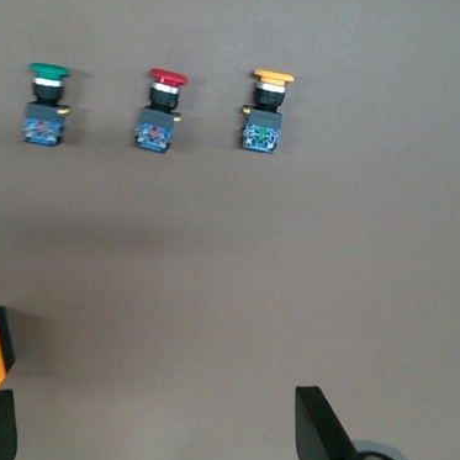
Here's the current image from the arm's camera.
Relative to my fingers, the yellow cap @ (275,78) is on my right.
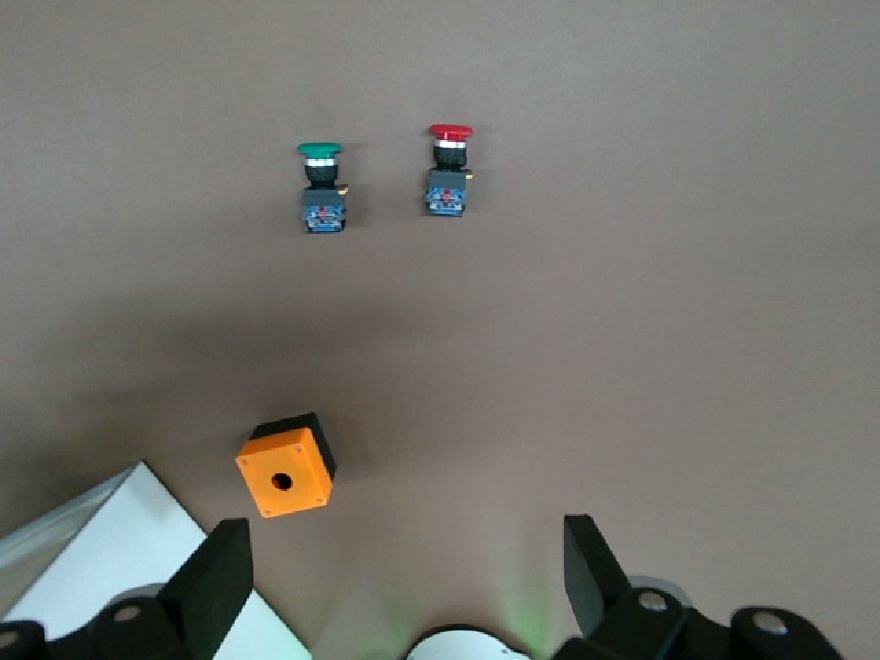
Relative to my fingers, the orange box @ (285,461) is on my left.
